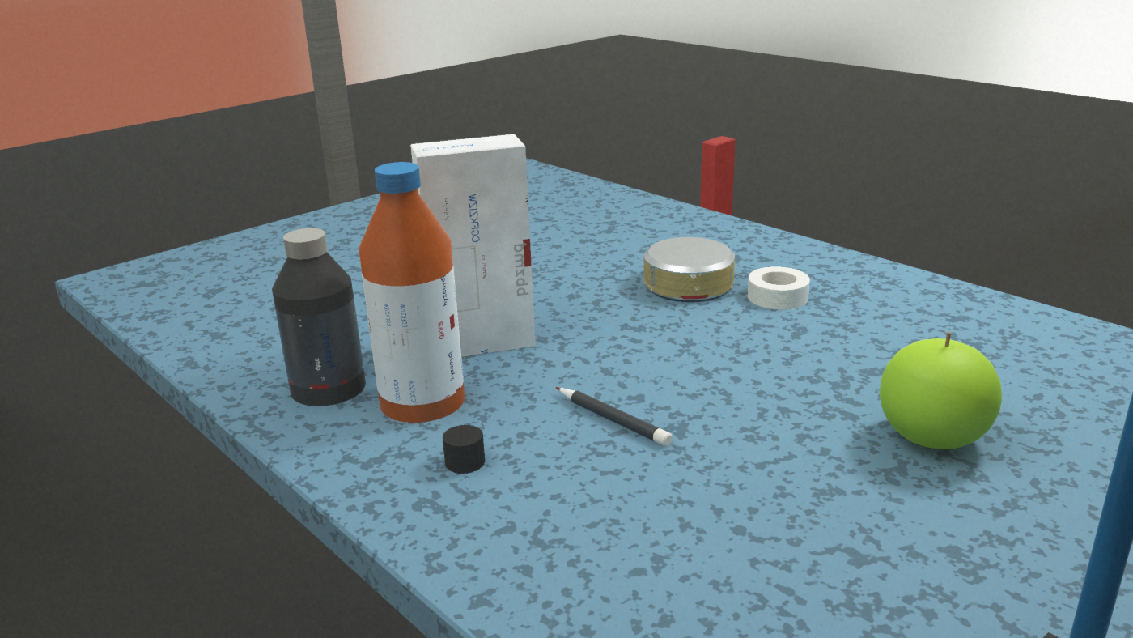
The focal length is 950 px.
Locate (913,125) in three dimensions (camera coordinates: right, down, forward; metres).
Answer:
(1.533, -0.857, 4.201)

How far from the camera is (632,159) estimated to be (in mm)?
3853

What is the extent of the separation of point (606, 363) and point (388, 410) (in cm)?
18.1

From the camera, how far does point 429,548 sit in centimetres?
56.7

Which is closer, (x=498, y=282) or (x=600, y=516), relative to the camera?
(x=600, y=516)

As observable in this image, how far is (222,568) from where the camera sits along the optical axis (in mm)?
1641

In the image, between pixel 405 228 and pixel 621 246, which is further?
pixel 621 246

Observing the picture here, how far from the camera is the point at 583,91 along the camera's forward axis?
16.583 feet

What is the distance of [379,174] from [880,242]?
254.7cm

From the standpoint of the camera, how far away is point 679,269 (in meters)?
0.86

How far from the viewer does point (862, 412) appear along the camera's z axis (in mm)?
690

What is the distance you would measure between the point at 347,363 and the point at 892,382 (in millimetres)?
392

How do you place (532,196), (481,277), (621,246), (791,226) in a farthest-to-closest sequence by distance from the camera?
(791,226) → (532,196) → (621,246) → (481,277)

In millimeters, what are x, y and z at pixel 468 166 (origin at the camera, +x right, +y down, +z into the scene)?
(-74, -116, 723)

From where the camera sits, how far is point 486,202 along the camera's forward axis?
0.74 meters

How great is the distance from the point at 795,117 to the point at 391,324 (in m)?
4.01

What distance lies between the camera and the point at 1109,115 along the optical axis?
424.7 cm
